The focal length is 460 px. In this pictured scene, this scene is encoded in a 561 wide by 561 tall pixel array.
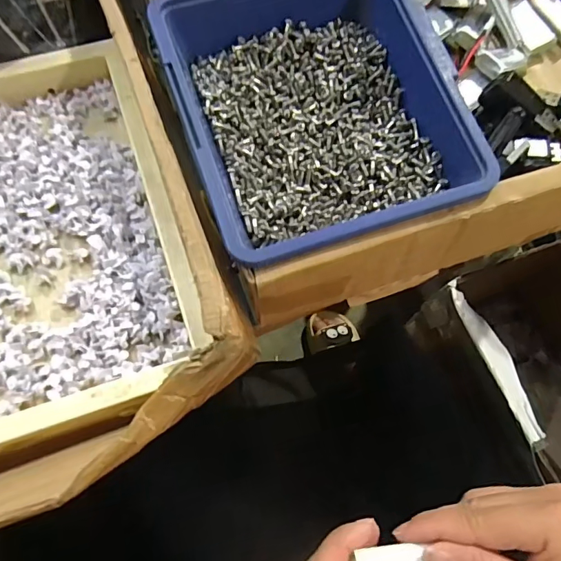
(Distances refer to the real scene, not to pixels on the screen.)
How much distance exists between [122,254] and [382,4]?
0.180 meters

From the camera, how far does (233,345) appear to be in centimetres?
18.8

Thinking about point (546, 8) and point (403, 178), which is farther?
point (546, 8)

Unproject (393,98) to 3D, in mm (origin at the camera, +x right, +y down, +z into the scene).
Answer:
(57, -92, 239)

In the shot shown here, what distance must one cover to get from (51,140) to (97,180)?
0.134ft

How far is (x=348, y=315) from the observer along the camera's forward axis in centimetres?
101.0

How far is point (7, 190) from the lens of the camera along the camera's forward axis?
0.798ft

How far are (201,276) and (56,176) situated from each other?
0.389ft

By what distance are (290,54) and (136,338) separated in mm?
165

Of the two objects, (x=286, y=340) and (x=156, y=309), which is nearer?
(x=156, y=309)

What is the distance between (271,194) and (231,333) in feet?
0.245

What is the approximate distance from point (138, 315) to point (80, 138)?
0.109 meters

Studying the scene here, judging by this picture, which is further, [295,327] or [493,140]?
[295,327]

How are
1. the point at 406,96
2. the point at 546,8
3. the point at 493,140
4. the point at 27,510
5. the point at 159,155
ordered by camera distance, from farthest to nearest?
the point at 546,8 → the point at 493,140 → the point at 406,96 → the point at 159,155 → the point at 27,510

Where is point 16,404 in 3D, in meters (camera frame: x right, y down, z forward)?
(-0.117, 0.055, 0.206)

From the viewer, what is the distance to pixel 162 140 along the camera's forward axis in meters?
0.209

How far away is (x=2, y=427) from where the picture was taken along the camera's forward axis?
19.0cm

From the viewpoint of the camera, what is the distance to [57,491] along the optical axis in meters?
0.178

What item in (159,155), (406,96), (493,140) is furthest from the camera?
(493,140)

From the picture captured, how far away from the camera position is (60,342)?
0.216 meters

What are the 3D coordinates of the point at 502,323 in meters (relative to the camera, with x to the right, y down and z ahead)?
(0.428, 0.083, 0.882)

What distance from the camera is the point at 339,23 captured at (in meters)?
0.249

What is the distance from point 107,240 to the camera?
23.4 cm
